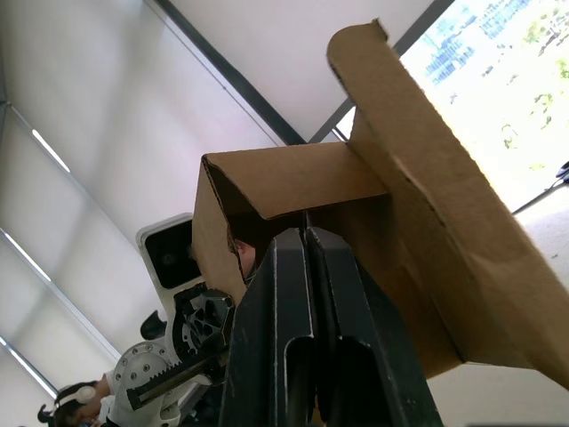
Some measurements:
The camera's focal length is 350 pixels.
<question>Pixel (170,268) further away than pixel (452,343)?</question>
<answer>Yes.</answer>
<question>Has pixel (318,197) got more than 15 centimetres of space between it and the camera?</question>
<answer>No.</answer>
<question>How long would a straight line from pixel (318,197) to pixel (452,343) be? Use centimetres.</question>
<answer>Roughly 6.8 centimetres.</answer>
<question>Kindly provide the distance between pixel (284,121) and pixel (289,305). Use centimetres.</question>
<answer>Roughly 103.7 centimetres.</answer>
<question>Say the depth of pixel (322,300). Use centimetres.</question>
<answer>Roughly 6.9 centimetres.</answer>
